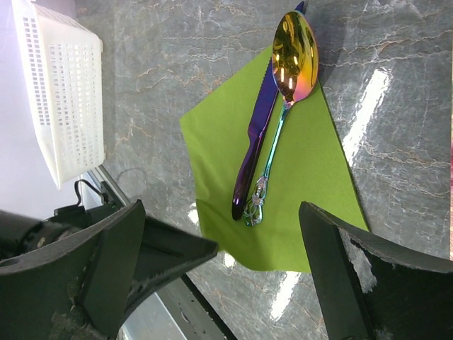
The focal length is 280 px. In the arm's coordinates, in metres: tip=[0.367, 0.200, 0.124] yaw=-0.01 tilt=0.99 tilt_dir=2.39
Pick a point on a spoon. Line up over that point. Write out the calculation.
Spoon: at (294, 49)
Going straight down, the gripper lands at: (326, 171)
Error right in the image ≈ -0.019 m
Error up in the image ≈ 0.091 m
Image right, in the arm's axes = (cos(yaw), sin(yaw)) = (cos(-0.01), sin(-0.01)) = (1.000, -0.010)
Image up, in the arm's axes = (-sin(yaw), cos(yaw)) = (0.010, 1.000)
Move = error right * image right + error up * image up = -0.019 * (1.000, -0.010) + 0.091 * (0.010, 1.000) = (-0.018, 0.091) m
Target = tip + move = (0.367, 0.200) + (-0.018, 0.091) = (0.349, 0.291) m
Length of the move = sqrt((-0.018)^2 + 0.091^2) = 0.093 m
Lined up to begin with (within 0.02 m)? 0.093 >= 0.02, so no
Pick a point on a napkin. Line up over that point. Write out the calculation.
Napkin: at (310, 170)
Going straight down, the gripper lands at: (326, 171)
Error right in the image ≈ -0.014 m
Error up in the image ≈ -0.002 m
Image right, in the arm's axes = (cos(yaw), sin(yaw)) = (cos(-0.01), sin(-0.01)) = (1.000, -0.010)
Image up, in the arm's axes = (-sin(yaw), cos(yaw)) = (0.010, 1.000)
Move = error right * image right + error up * image up = -0.014 * (1.000, -0.010) + (-0.002) * (0.010, 1.000) = (-0.014, -0.002) m
Target = tip + move = (0.367, 0.200) + (-0.014, -0.002) = (0.353, 0.198) m
Length of the move = sqrt((-0.014)^2 + (-0.002)^2) = 0.014 m
Lined up to begin with (within 0.02 m)? 0.014 < 0.02, so yes
